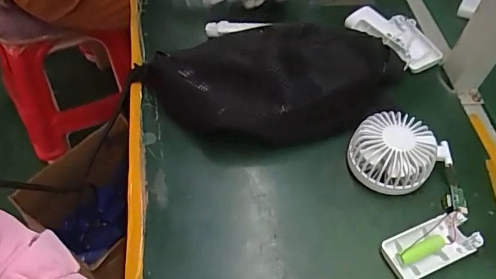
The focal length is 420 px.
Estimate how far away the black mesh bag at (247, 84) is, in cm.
48.3
